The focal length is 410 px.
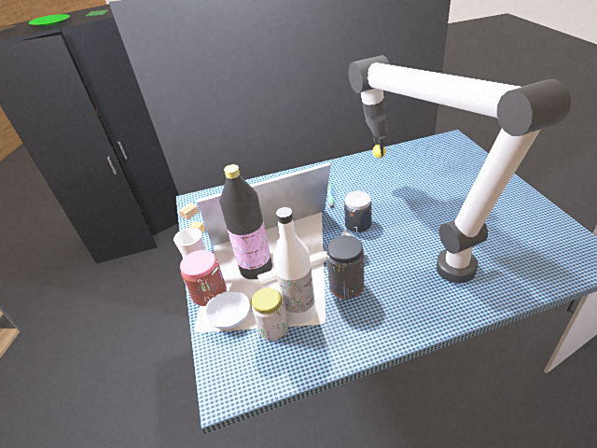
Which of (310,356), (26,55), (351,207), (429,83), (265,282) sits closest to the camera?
(429,83)

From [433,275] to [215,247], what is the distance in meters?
0.601

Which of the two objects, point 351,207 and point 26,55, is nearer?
point 351,207

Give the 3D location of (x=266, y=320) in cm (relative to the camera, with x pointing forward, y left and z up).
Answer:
(87.9, 6.7, -20.3)

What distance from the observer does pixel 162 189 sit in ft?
8.642

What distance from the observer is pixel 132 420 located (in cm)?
181.4

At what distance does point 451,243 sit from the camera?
93.9cm

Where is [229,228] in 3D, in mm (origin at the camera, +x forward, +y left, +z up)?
(987, 162, -10)

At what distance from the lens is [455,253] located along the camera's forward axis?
0.934 meters

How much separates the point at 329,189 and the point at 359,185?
0.347 ft

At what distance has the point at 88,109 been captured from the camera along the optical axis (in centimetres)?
205.7

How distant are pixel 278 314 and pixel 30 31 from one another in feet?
6.216

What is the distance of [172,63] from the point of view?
132.1 cm

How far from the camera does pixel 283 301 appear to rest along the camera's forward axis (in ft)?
2.948

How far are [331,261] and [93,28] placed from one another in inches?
70.95

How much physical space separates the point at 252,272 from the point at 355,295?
27.0 cm

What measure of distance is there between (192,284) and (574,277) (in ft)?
3.012

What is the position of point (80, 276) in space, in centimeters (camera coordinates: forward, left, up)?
(253.1, 127.2, -30.9)

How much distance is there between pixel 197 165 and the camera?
155.3 centimetres

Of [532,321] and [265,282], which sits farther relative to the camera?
[532,321]

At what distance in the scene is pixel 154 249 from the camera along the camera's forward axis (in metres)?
2.646

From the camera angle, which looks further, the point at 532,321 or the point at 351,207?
the point at 532,321

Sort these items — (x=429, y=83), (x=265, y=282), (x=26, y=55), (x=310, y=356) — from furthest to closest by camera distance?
(x=26, y=55), (x=265, y=282), (x=310, y=356), (x=429, y=83)
